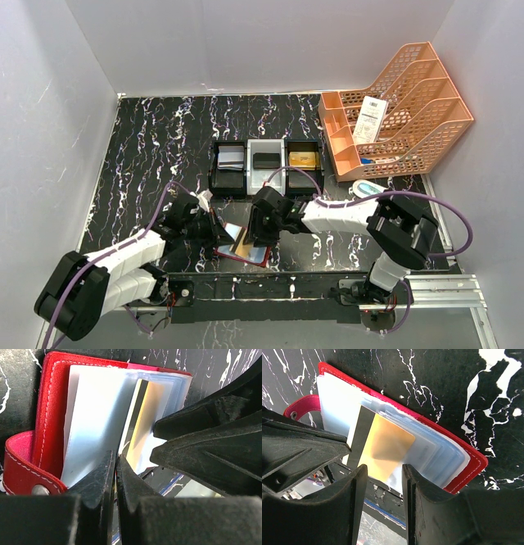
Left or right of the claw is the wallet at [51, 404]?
The wallet at [51, 404]? left.
